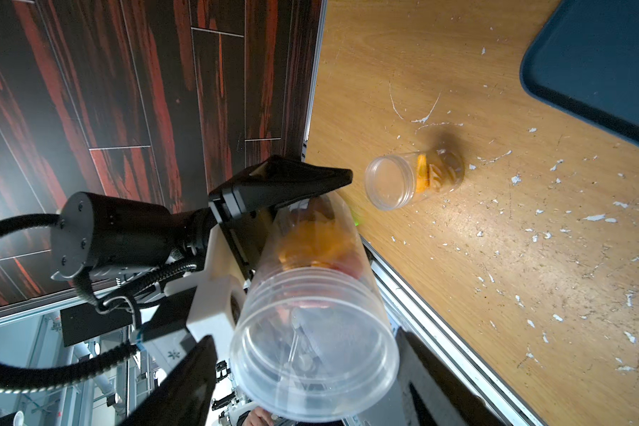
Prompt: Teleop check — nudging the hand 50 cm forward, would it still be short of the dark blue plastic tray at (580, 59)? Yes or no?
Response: no

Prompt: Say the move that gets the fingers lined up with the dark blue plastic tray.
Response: right: 26.1 cm, up: 10.7 cm

